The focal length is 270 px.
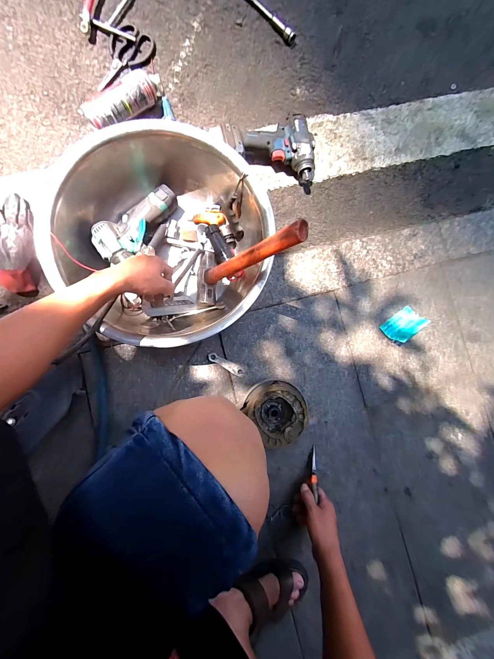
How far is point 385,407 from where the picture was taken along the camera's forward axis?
2.189 feet

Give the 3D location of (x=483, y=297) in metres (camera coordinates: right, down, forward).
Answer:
(0.612, -0.082, 0.700)

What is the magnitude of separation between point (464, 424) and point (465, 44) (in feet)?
3.252

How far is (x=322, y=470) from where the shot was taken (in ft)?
2.102

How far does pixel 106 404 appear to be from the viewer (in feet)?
1.904

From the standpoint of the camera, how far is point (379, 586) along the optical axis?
0.632 metres

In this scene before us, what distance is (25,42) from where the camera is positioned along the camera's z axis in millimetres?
631

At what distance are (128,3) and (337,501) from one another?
129.2 cm

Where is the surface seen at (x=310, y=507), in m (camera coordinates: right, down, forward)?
(0.129, 0.361, 0.550)

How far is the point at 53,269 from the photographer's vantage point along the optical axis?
18.76 inches

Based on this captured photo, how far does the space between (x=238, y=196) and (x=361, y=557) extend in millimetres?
864

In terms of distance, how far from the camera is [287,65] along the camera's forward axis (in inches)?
26.85

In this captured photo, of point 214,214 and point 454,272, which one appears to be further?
point 454,272

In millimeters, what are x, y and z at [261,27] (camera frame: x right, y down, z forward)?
(38, -757, 679)

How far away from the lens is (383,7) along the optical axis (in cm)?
71.3

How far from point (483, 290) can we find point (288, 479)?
0.684 metres

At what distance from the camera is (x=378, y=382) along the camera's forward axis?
2.185 feet

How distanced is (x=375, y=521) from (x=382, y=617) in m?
0.200

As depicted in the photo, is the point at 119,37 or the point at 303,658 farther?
the point at 119,37

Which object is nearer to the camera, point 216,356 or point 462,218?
point 216,356

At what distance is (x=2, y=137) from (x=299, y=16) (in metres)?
0.780
